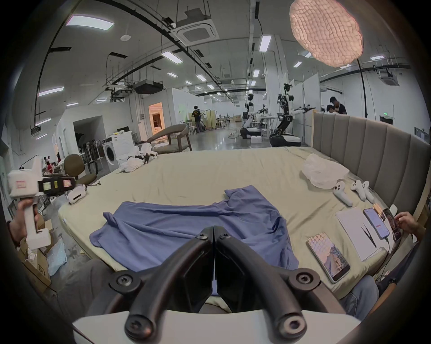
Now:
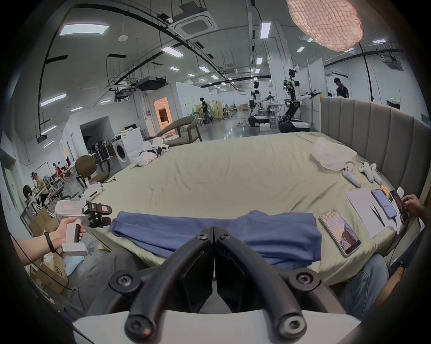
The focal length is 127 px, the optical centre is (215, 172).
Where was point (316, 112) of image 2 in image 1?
[308, 127]
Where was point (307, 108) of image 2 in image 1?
[300, 122]
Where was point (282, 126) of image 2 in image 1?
[273, 139]
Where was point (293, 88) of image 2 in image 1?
[287, 102]
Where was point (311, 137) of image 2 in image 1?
[302, 153]
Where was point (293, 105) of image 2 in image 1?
[286, 119]
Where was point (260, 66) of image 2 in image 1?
[256, 79]
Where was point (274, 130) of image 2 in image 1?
[265, 143]
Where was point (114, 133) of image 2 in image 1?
[105, 134]
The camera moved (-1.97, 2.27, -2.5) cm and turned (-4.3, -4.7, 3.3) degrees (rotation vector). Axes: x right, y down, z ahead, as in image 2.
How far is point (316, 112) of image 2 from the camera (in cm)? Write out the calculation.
Same point in image 1: (308, 127)
Lens distortion: too large to triangulate
Depth ≈ 230.6 cm
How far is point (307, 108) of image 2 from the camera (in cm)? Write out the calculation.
Same point in image 1: (300, 122)
Lens distortion: too large to triangulate
Depth ≈ 275.5 cm
